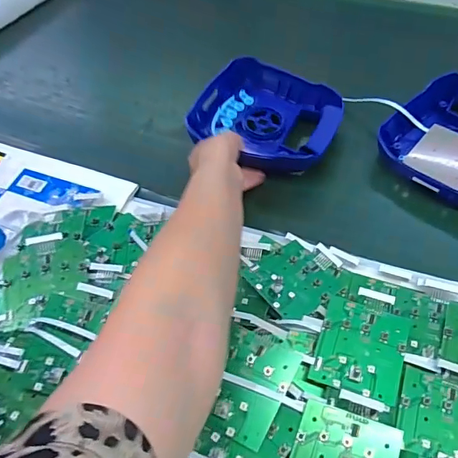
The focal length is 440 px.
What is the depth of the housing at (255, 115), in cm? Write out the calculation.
Edges: (199, 94), (330, 145)
True size: about 18.5 cm
Apparent size = sqrt((330 - 199)^2 + (145 - 94)^2) = 141 px
Distance = focal length * true size / apparent size = 440 * 18.5 / 141 = 57.7 cm
